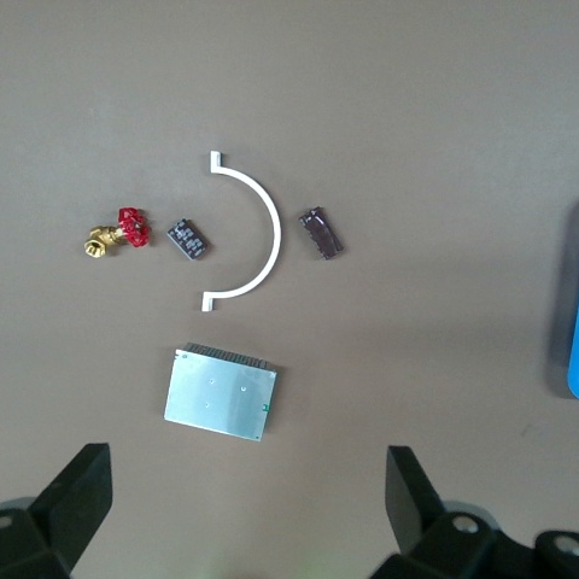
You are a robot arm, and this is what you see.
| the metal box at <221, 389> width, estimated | 13 centimeters |
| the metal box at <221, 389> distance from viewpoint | 60 centimeters |
